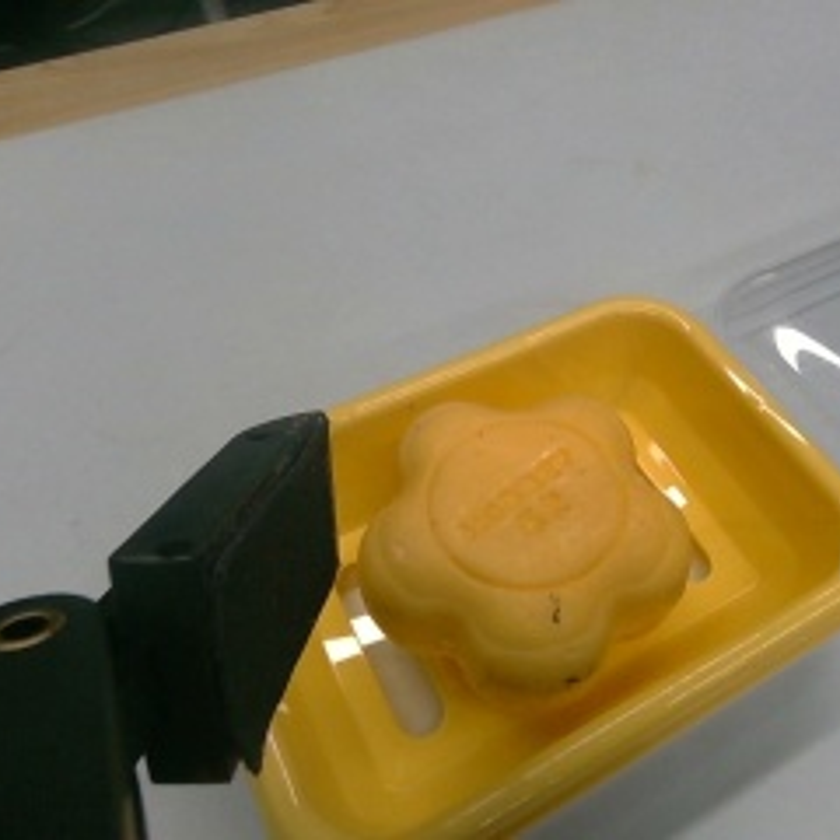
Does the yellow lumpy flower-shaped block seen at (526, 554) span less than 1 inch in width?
nope
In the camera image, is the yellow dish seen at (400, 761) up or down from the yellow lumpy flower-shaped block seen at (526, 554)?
down
